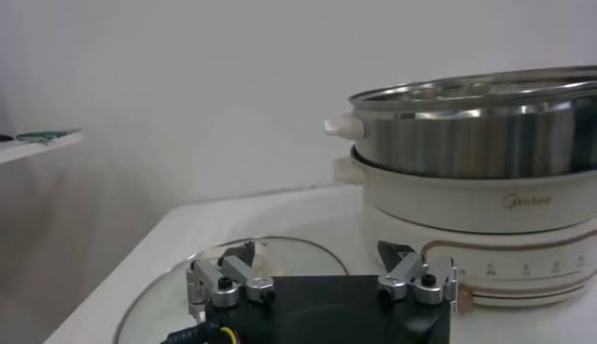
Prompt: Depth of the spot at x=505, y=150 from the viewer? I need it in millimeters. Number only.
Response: 259

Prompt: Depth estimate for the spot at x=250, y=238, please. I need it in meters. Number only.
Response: 0.540

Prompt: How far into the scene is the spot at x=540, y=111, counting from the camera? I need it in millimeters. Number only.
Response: 244

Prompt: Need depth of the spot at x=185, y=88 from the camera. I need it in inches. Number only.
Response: 26.0

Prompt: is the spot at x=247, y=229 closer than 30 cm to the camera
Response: no

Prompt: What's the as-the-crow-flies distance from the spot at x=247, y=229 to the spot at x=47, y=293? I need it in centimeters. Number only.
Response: 66.9

